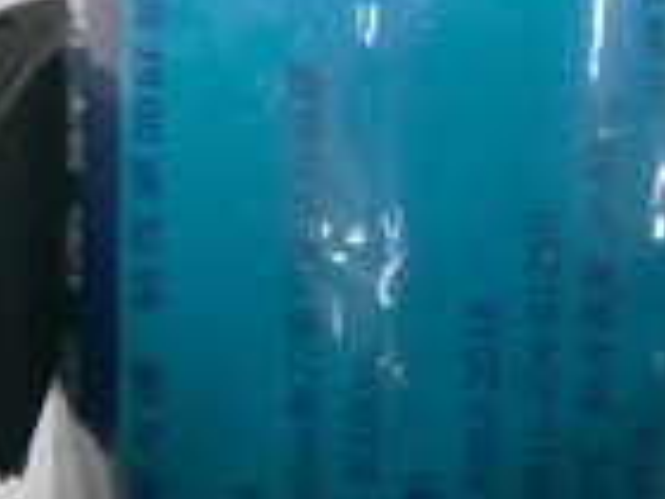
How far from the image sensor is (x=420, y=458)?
0.073 metres

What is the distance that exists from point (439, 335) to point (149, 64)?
28 millimetres

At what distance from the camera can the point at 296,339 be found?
0.073 m

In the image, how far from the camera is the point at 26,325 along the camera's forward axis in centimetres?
8.9

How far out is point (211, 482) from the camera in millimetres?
76

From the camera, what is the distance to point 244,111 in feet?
0.234

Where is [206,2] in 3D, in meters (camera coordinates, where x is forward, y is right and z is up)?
(0.071, -0.009, 0.017)

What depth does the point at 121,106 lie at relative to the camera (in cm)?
7.5

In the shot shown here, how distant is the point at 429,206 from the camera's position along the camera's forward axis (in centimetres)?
7.0

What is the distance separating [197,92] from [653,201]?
0.109 feet

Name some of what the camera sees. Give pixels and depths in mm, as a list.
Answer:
- tube (448, 163): 70 mm

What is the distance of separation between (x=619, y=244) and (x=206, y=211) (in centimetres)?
2.9

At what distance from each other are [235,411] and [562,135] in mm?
30

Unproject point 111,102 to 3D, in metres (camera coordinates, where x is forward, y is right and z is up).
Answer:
(0.076, -0.016, 0.011)

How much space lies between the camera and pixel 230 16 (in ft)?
0.233
